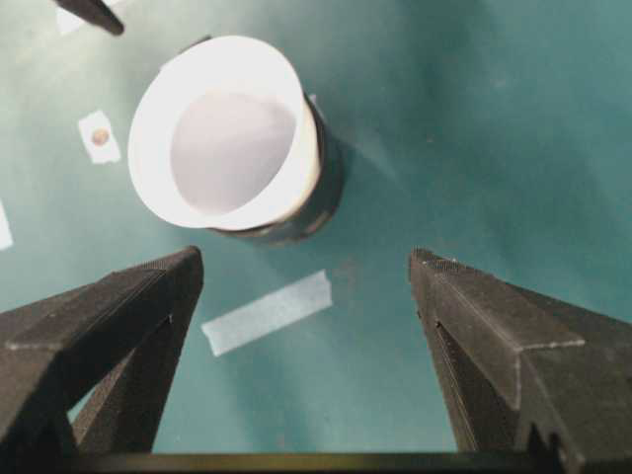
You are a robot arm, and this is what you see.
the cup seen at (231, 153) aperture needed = 4 in.
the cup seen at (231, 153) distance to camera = 12 in.
